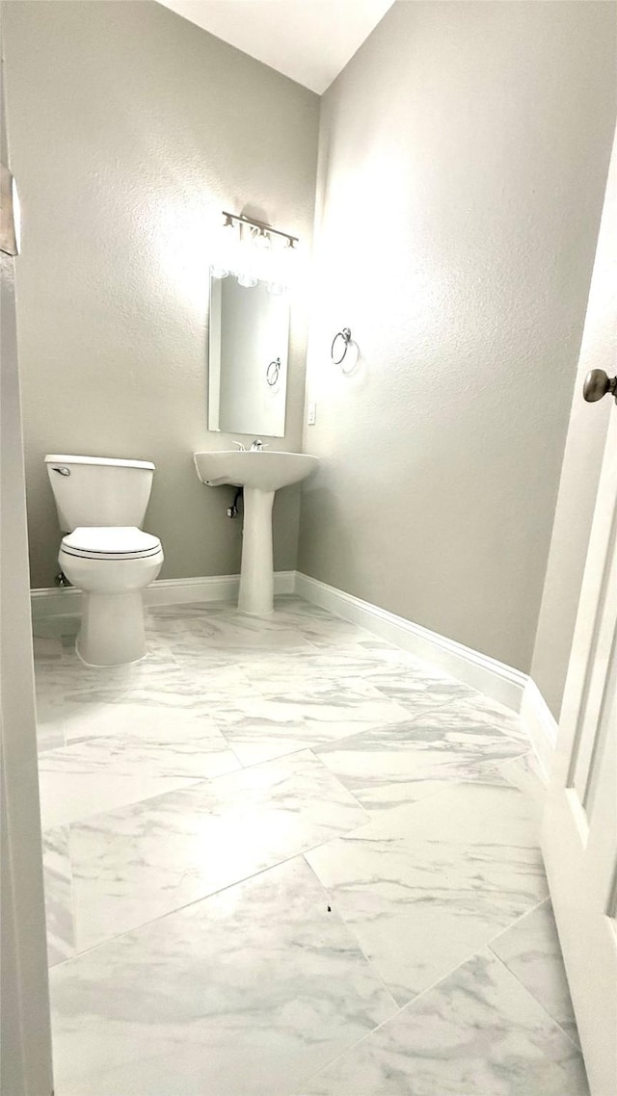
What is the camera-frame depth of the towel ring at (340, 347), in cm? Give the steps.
Edge pixels: (348, 327), (333, 365)
Physical span across the view ≈ 18.9 cm
Span in the image = √((348 - 333)² + (365 - 327)²) = 41 px
Focal length ≈ 480 px
Distance = focal length · physical span / span in the image = 480 · 18.9 / 41 = 221.3 cm
